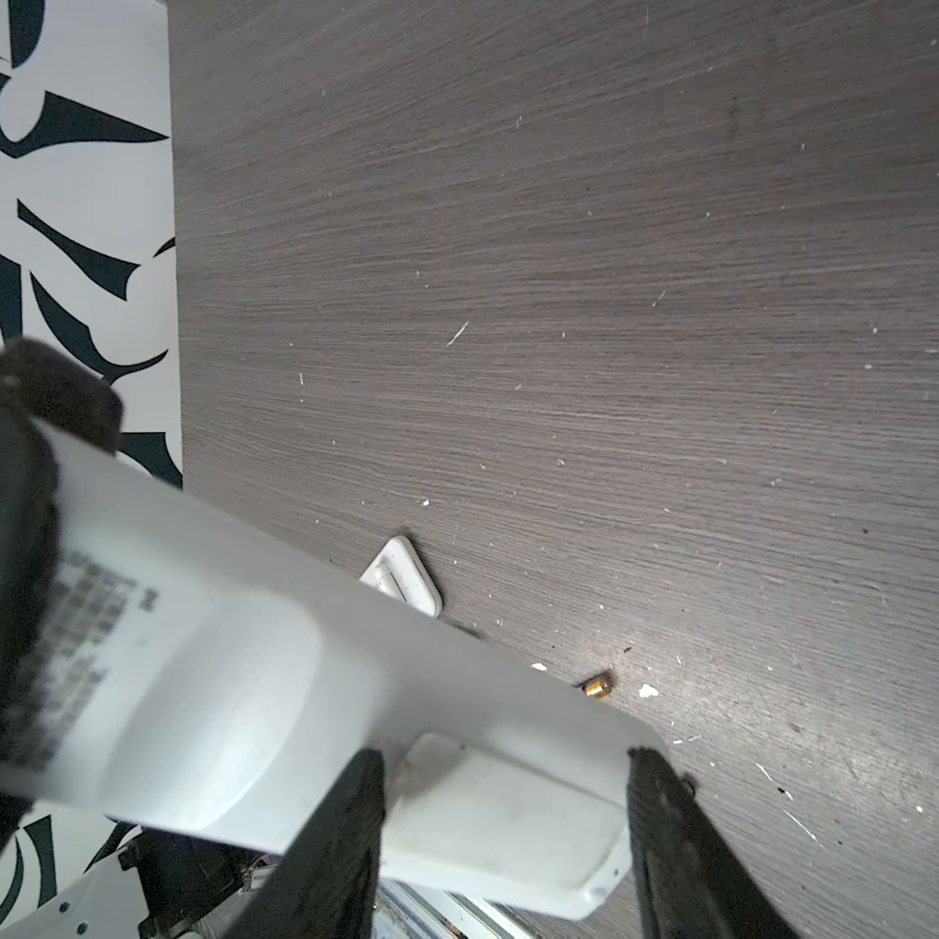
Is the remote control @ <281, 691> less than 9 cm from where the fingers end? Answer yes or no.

yes

